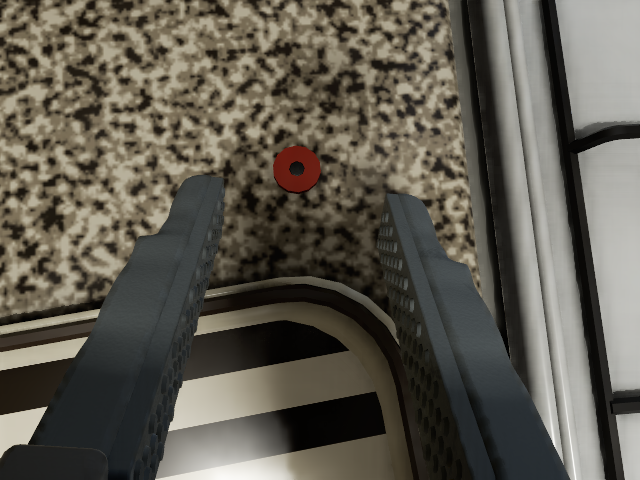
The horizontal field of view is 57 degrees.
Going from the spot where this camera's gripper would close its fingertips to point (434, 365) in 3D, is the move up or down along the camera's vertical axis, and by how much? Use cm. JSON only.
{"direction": "down", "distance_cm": 3.0}

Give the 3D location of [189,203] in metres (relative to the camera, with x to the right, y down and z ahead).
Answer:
(-0.032, -0.009, 0.144)

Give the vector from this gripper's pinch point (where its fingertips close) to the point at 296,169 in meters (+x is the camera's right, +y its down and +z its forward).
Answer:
(-0.006, -0.024, 0.101)

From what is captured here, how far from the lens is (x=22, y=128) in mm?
269

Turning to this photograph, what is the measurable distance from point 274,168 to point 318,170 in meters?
0.020

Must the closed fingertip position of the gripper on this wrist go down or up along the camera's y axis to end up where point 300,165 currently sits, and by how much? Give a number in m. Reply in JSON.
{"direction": "up", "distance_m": 0.026}

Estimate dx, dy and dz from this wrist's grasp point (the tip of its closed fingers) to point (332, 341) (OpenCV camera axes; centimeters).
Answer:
(1.0, 5.3, 8.9)

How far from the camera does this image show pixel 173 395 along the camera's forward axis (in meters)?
0.100

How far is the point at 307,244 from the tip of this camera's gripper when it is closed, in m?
0.100

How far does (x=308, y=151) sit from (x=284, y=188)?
0.021 metres

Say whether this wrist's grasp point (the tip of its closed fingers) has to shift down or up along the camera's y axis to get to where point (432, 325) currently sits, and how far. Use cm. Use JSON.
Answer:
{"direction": "down", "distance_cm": 2.4}

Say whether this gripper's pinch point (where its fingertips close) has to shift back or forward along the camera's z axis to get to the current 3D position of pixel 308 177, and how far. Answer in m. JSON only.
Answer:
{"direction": "forward", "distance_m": 0.101}

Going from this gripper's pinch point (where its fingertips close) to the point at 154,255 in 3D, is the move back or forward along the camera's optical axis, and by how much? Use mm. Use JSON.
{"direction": "back", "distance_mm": 47}

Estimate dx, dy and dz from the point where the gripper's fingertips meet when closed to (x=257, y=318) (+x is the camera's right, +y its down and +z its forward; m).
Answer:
(-0.022, 0.042, 0.089)

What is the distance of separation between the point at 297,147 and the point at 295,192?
0.021 m

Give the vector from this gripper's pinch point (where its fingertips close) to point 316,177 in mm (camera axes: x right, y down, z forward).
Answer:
(3, -20, 101)

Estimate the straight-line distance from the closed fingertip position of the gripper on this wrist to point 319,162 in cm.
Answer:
10.6

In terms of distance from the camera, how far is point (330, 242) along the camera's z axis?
0.269 meters

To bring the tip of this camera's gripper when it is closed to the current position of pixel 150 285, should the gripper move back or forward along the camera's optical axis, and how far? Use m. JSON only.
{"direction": "back", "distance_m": 0.058}

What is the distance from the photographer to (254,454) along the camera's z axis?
9.77 inches
